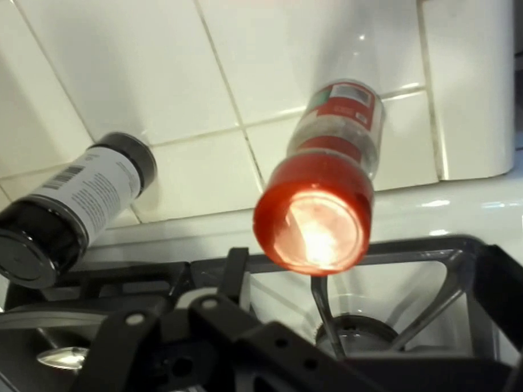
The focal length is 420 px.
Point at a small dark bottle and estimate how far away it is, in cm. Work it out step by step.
Location: (83, 199)
Edges: (48, 180), (94, 240)
Apparent span = sqrt((94 - 48)^2 + (240 - 180)^2) = 76 px
Physical span: about 4.2 cm
Depth = focal length * physical span / apparent span = 420 * 4.2 / 76 = 23.2 cm
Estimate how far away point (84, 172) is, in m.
0.247
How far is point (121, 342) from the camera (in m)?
0.097
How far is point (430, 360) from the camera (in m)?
0.094
